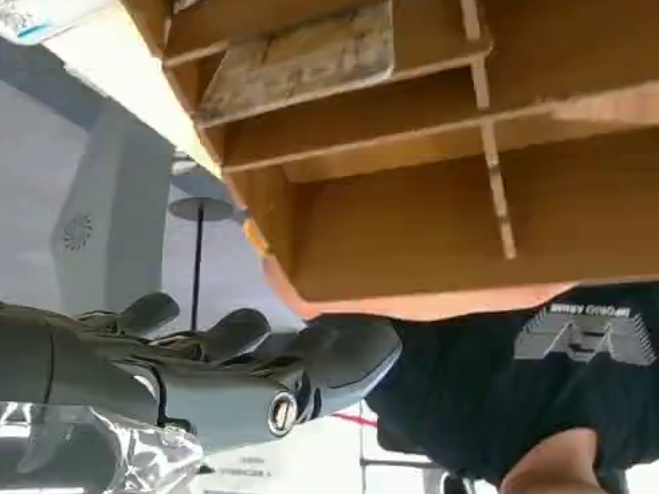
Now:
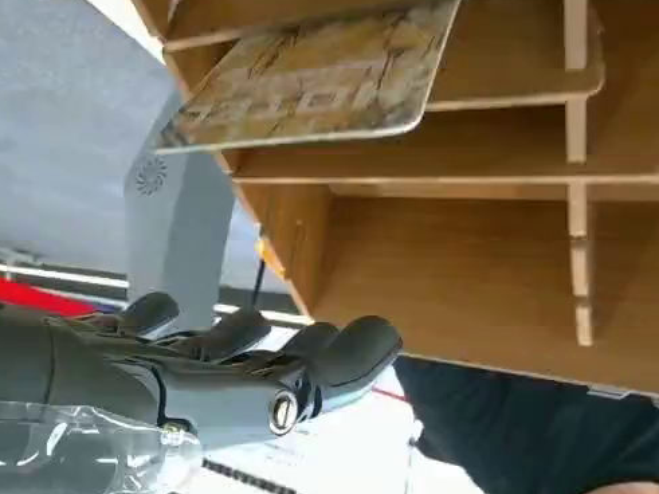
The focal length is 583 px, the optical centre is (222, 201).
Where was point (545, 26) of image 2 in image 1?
[447, 15]
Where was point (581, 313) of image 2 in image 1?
[504, 230]
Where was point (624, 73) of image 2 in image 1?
[503, 42]
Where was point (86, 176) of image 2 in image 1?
[2, 247]
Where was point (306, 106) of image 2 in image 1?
[309, 77]
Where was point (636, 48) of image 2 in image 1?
[507, 26]
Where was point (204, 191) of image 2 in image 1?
[135, 232]
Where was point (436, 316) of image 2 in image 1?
[395, 263]
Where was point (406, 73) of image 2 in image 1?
[372, 45]
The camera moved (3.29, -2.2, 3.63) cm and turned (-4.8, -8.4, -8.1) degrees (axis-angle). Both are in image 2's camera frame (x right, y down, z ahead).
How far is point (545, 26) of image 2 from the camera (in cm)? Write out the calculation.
Same point in image 1: (447, 15)
Lens distortion: small
With the camera's turn undone = (447, 15) rotated by (4.8, 8.4, 8.1) degrees = (592, -13)
Shift in x = 592 − 545 = 47 px
Pixels from centre = 592 − 222 = 370 px
Depth = (focal length × move right − pixels from centre × move ahead) / shift = (583 × 3.29 − 370 × 3.63) / 47 = (1918.07 − 1343.1) / 47 = 574.97 / 47 = 12.2 cm
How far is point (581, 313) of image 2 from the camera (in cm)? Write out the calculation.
Same point in image 1: (504, 230)
Lens distortion: small
With the camera's turn undone = (504, 230) rotated by (4.8, 8.4, 8.1) degrees = (613, 231)
Shift in y = 231 − 313 = -82 px
Pixels from centre = 231 − 201 = 30 px
Depth = (focal length × move down − pixels from centre × move ahead) / shift = (583 × (-2.2) − 30 × 3.63) / (-82) = (-1282.6 − 108.9) / (-82) = -1391.5 / (-82) = 17.0 cm
